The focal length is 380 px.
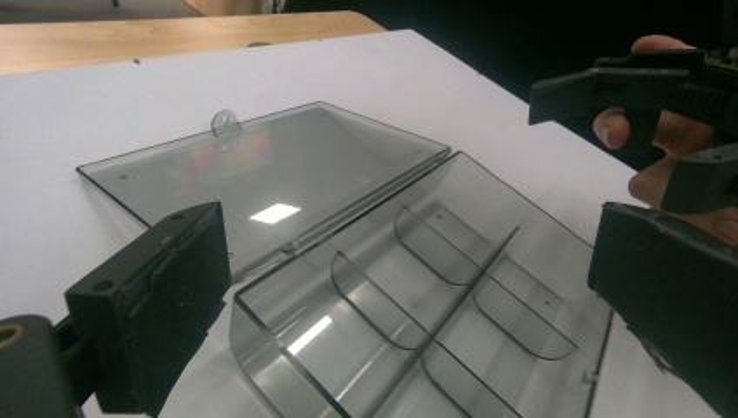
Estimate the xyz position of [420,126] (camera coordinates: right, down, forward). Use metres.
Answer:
(0.049, -0.079, 0.360)

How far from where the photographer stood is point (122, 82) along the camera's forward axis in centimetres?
26.2

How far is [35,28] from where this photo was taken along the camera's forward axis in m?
0.30

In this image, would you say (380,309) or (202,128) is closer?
(380,309)

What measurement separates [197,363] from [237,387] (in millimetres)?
19

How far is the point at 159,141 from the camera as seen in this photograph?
0.23 m

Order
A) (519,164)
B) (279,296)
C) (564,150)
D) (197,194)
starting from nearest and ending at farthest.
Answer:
(279,296) < (197,194) < (519,164) < (564,150)

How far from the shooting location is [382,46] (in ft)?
1.55

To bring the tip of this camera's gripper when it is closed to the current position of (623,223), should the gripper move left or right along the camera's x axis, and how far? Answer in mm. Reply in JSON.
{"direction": "right", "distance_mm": 39}

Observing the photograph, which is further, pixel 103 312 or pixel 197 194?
pixel 197 194

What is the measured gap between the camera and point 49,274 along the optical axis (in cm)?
15.9

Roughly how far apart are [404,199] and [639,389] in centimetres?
17.8

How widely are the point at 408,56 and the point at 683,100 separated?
333 mm

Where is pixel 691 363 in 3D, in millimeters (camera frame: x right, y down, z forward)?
(52, 25, 61)

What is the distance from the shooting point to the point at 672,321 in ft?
0.21

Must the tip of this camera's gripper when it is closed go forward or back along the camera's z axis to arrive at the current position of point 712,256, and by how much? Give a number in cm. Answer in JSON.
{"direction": "back", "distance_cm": 5.6}

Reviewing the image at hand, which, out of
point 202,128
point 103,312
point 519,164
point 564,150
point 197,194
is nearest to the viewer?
point 103,312

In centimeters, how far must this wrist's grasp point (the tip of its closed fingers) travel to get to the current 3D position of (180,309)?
6.3

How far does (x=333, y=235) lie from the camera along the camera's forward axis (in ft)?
0.55

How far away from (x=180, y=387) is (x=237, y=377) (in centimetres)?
2.1

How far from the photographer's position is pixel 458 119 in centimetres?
39.8

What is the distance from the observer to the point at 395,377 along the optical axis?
176 millimetres

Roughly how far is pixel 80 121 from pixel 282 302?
0.553 ft

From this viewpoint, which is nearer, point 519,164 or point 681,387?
point 681,387

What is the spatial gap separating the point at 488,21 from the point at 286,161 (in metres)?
0.55

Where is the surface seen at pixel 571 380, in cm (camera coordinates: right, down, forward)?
(11.3, 9.6, 20.9)

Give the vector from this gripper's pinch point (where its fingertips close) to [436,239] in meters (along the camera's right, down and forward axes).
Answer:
(0.034, 0.018, 0.139)
